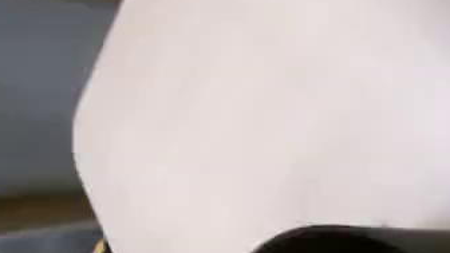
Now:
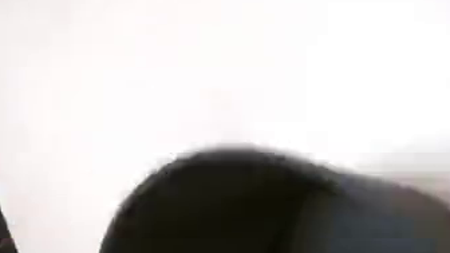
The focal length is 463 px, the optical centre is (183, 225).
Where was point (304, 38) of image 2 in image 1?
[360, 109]
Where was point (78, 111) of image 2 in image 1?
[168, 181]
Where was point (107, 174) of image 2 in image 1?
[197, 233]
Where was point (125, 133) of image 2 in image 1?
[210, 196]
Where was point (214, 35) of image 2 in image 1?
[281, 111]
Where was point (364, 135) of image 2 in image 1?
[423, 188]
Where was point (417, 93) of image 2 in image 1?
out of view
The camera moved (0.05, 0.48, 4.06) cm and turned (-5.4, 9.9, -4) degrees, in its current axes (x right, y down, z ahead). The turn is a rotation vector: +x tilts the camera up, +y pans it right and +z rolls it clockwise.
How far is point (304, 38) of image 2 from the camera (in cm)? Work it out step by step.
Same point in image 1: (360, 109)
Lens distortion: small
With the camera's turn undone = (360, 109) rotated by (5.4, -9.9, 4) degrees = (285, 78)
Shift in y = 78 - 38 = 40 px
Pixels from centre = 78 - 225 = -147 px
Depth = (focal length × move down - pixels from centre × move ahead) / shift = (463 × 0.48 - (-147) × 4.06) / 40 = (222.24 - (-596.82)) / 40 = 819.06 / 40 = 20.5 cm
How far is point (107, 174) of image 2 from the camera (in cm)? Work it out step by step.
Same point in image 1: (197, 233)
Lens distortion: small
With the camera's turn undone = (197, 233) rotated by (5.4, -9.9, 4) degrees = (117, 187)
Shift in y = 187 - 174 = 13 px
Pixels from centre = 187 - 225 = -38 px
Depth = (focal length × move down - pixels from centre × move ahead) / shift = (463 × 0.48 - (-38) × 4.06) / 13 = (222.24 - (-154.28)) / 13 = 376.52 / 13 = 29.0 cm
